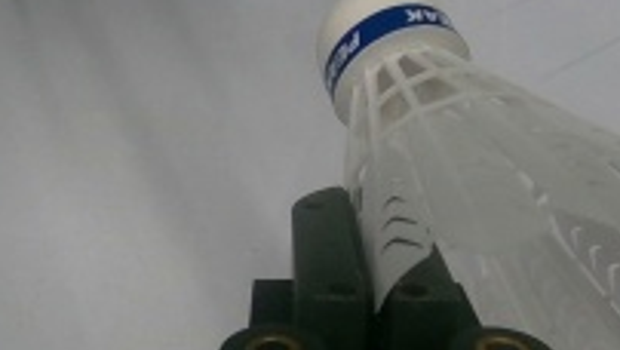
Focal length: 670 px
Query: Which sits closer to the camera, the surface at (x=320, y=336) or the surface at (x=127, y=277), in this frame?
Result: The surface at (x=320, y=336).
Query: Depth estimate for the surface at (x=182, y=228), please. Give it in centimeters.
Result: Around 20.8 cm.
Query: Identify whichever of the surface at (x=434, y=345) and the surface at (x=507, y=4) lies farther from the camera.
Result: The surface at (x=507, y=4).
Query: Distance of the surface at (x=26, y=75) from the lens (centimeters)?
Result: Around 24.2 cm.
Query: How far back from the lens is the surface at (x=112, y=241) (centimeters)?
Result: Around 20.8 cm.
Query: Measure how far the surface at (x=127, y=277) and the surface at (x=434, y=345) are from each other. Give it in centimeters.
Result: Around 14.1 cm.
